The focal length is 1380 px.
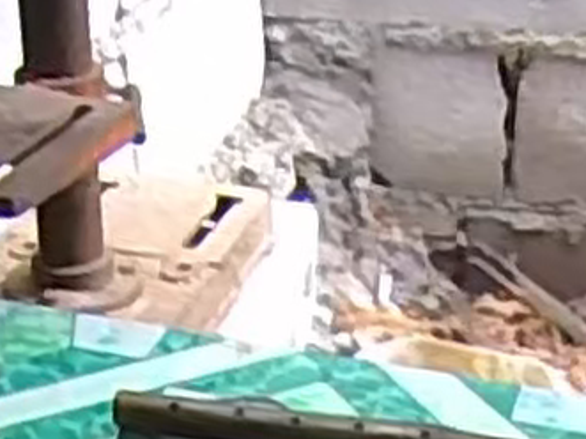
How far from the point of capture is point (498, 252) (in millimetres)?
1691

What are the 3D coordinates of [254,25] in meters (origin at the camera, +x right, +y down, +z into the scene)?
(-0.047, -0.233, 1.657)

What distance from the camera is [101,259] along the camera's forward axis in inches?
38.25

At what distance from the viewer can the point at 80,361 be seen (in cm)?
58.3

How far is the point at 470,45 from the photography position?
5.361 feet

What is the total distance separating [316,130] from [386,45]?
0.13 metres

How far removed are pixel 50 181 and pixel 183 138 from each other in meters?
0.72

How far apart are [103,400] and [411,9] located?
45.51 inches

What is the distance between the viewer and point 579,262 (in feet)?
5.48

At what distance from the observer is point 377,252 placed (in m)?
1.67

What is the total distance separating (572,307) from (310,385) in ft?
3.59

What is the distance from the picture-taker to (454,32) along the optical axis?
1629 mm

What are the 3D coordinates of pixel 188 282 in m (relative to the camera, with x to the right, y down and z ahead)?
(-0.076, 0.046, 1.006)

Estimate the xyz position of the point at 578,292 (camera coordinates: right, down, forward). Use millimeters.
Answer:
(340, 87, 1658)

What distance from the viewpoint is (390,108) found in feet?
5.57

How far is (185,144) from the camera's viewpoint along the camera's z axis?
1.55 m

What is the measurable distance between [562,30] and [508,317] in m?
0.34
